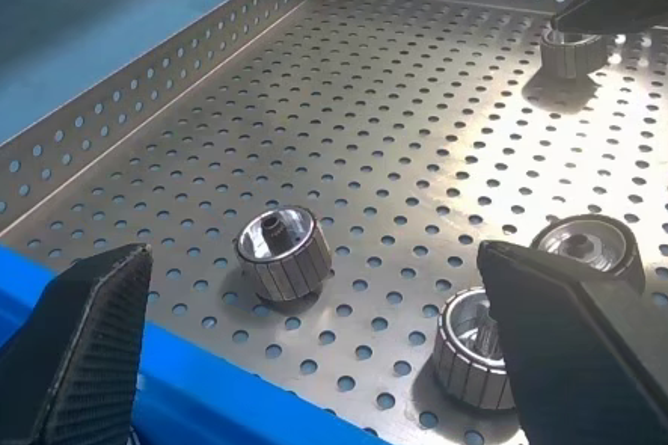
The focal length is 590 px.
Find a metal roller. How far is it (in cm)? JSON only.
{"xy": [282, 246], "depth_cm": 23.5}
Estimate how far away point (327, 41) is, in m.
0.425
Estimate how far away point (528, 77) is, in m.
0.362
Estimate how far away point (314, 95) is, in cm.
36.7
